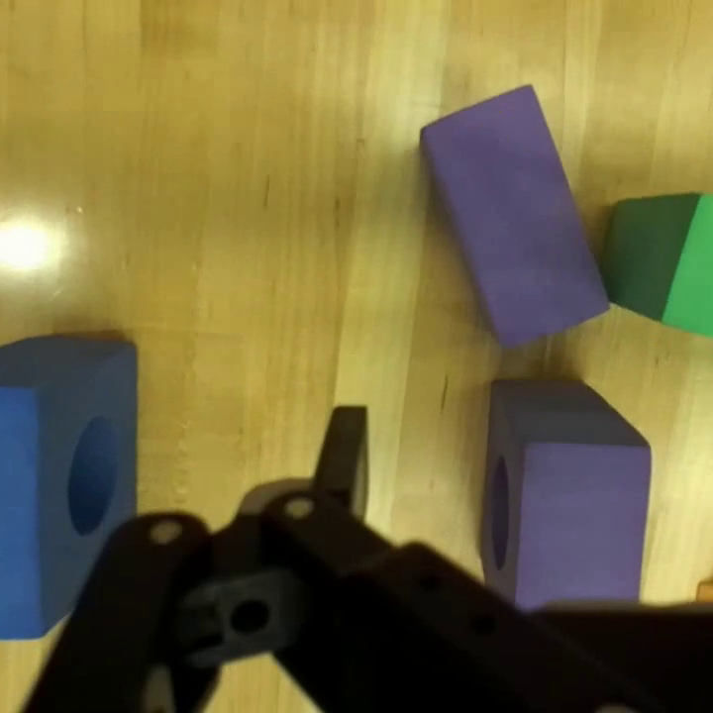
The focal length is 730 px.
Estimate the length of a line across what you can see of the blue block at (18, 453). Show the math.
True span ≈ 9.3 cm
Edge pixels: (18, 342), (18, 638)
Span in the image = 638 − 342 = 296 px
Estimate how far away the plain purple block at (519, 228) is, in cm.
23.3
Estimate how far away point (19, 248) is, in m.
0.263
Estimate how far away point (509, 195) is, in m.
0.233
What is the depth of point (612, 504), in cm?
21.1
